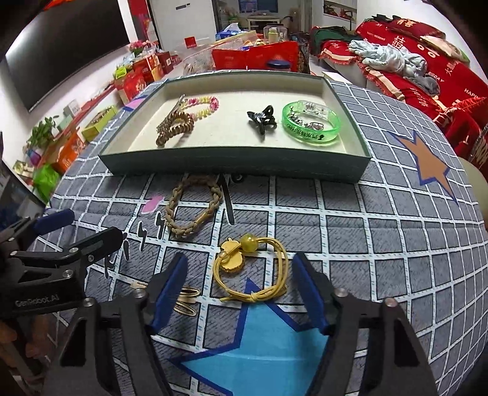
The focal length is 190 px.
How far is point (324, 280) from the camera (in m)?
0.081
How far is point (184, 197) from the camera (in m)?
0.167
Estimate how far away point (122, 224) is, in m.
0.156
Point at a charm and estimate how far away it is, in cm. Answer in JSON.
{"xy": [232, 263], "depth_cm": 12.7}
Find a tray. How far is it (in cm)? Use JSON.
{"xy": [202, 147], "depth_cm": 14.9}
